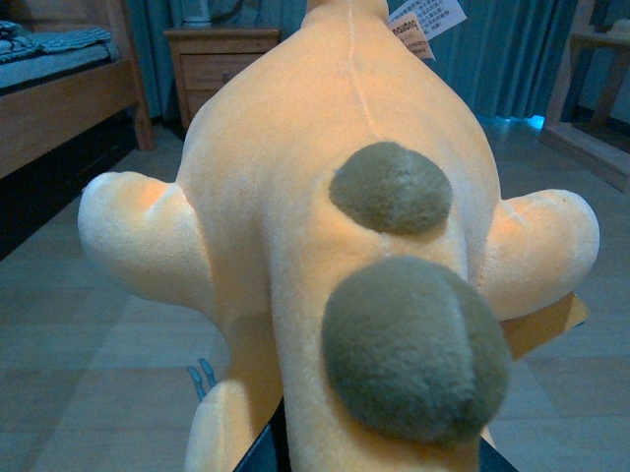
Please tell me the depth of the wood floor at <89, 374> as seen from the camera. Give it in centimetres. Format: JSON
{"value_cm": 74.9}
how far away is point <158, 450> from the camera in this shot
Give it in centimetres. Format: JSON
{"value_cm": 62.0}
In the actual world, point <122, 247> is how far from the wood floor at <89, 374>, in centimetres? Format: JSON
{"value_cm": 78.4}
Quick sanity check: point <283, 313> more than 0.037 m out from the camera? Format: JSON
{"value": true}
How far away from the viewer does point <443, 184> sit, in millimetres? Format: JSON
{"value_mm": 63}
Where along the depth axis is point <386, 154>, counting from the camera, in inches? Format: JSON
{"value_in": 2.5}
